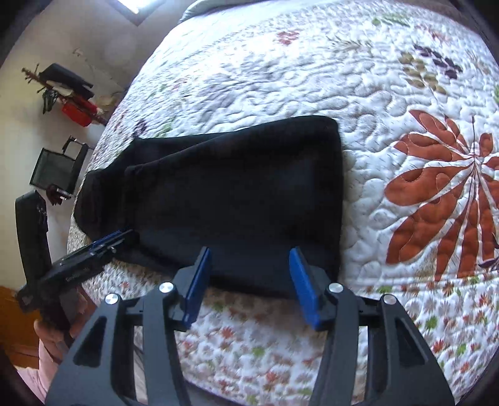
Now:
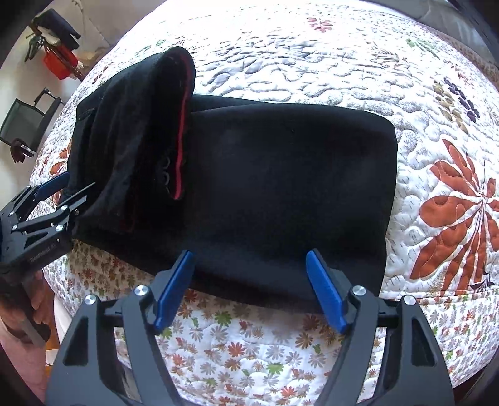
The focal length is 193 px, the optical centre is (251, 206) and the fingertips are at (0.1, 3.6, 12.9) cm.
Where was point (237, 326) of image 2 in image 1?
[228, 313]
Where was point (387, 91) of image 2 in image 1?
[341, 84]
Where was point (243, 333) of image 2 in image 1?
[232, 318]
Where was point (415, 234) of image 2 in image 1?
[382, 217]
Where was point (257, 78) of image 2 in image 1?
[231, 110]
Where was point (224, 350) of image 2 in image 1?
[218, 334]
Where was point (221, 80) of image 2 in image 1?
[207, 118]
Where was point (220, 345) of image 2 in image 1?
[216, 330]
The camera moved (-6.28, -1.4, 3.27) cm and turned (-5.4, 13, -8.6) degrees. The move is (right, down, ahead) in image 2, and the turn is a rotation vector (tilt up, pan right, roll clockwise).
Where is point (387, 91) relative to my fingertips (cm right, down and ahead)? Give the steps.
Same point in image 1: (341, 84)
Lens distortion: too large to triangulate
Estimated depth ≈ 13.9 cm
Right of the camera ≈ 14.5 cm
Down from the camera ≈ -12.2 cm
From the fingertips = (right, down, depth) - fingertips = (14.5, -12.2, 13.9) - (0.1, 3.6, 12.9) = (14.4, -15.8, 1.0) cm
If I closed now, would that point be between the fingertips? no
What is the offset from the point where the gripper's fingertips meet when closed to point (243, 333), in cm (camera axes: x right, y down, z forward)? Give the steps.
Same point in image 1: (232, 318)
Lens distortion: large, but it has little effect on this depth
Corrected for the turn = (232, 318) rotated by (5.4, -13, 8.6) degrees = (172, 293)
Parallax in x = 172 - 243 = -71 px
Pixels from centre = 172 - 251 = -79 px
Depth = (focal length * move right - pixels from centre * move ahead) / parallax = (193 * (-6.28) - (-79) * 3.27) / (-71) = (-1212.04 - (-258.33)) / (-71) = -953.71 / (-71) = 13.4 cm
Right of the camera ≈ -0.7 cm
Down from the camera ≈ 10.5 cm
From the fingertips = (right, down, depth) - fingertips = (-0.7, 10.5, 13.4) - (0.1, 3.6, 12.9) = (-0.8, 6.9, 0.5) cm
If I closed now, would that point be between the fingertips? no
